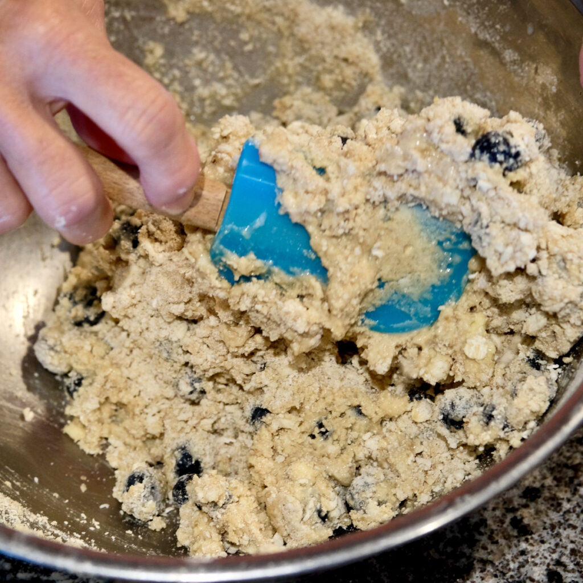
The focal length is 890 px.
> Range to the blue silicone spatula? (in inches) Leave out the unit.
12
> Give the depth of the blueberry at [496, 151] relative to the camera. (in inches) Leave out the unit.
11
